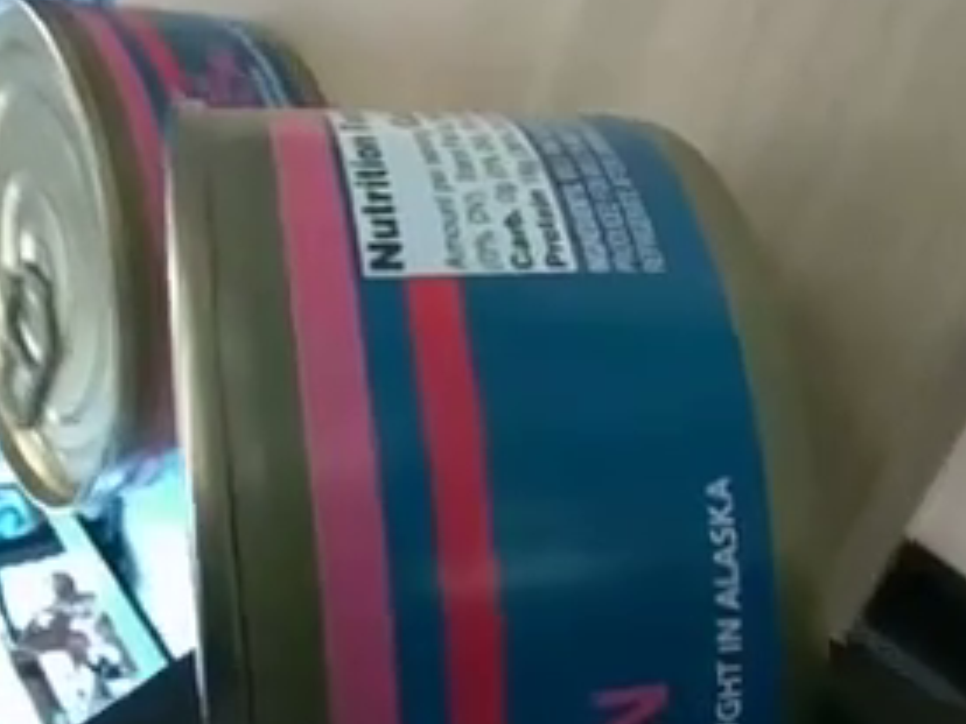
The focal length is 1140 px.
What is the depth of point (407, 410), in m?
0.076
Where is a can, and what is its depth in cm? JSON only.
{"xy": [491, 403], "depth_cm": 7.7}
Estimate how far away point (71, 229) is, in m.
0.172
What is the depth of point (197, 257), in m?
0.079
